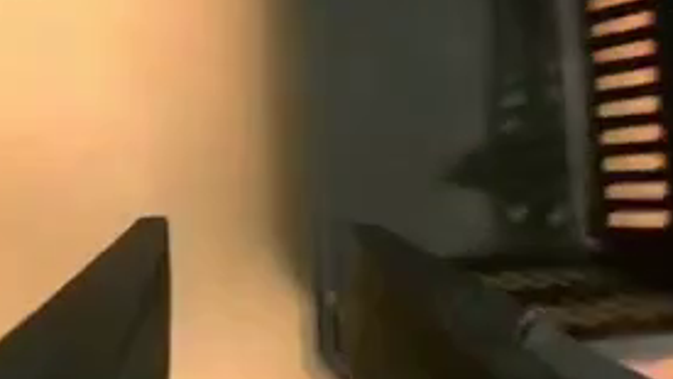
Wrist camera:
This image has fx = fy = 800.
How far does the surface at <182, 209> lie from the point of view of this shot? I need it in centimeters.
The camera is 18.7 centimeters from the surface at <182, 209>.
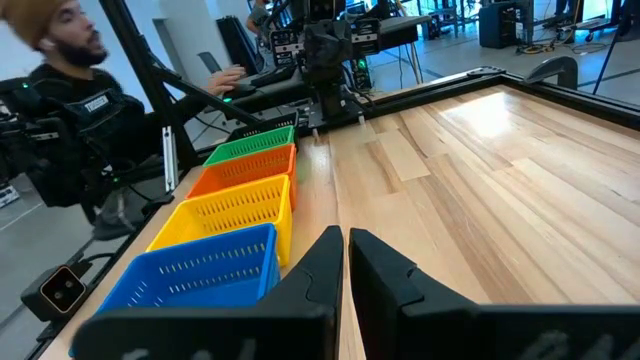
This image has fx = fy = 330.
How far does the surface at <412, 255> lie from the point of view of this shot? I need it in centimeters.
The camera is 32.2 centimeters from the surface at <412, 255>.
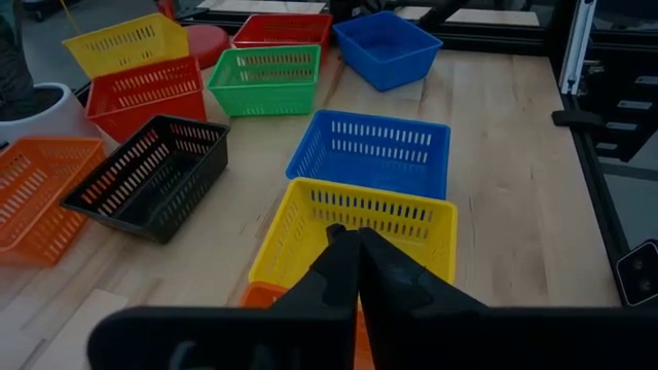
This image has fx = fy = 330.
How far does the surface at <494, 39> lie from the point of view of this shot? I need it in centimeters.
The camera is 65.5 centimeters from the surface at <494, 39>.
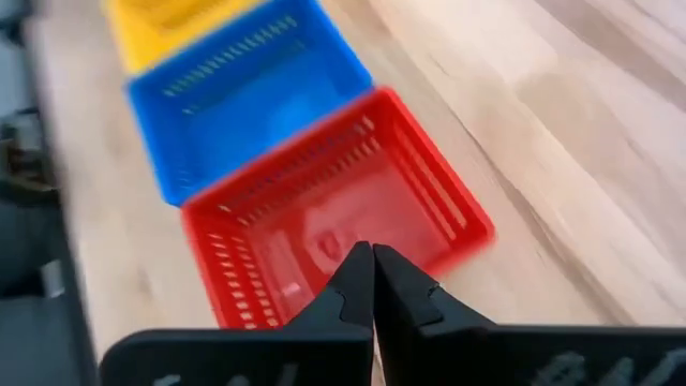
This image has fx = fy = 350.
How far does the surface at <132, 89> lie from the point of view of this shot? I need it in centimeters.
The camera is 24.9 centimeters from the surface at <132, 89>.
